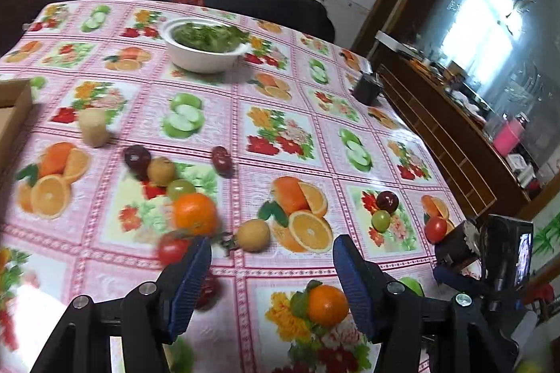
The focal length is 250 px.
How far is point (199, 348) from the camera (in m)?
0.129
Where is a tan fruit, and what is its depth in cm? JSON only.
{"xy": [252, 235], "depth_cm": 18.3}
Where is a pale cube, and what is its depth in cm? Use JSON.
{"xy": [94, 126], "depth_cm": 18.4}
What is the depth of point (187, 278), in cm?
8.3
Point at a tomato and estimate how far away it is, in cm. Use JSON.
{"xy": [172, 250], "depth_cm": 14.4}
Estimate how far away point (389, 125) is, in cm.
44.8
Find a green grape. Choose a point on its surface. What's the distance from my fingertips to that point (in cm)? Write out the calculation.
Where the fingertips would meet: at (271, 240), depth ≈ 13.1 cm
Green grape: at (180, 188), depth ≈ 18.9 cm
Ahead = object depth - fingertip depth = 18.9 - 13.1 = 5.8 cm
Right of the fingertips ≈ -7.3 cm
Down from the fingertips ≈ -2.4 cm
Total distance = sqrt(ahead^2 + right^2 + down^2) = sqrt(5.8^2 + (-7.3)^2 + (-2.4)^2) = 9.6 cm
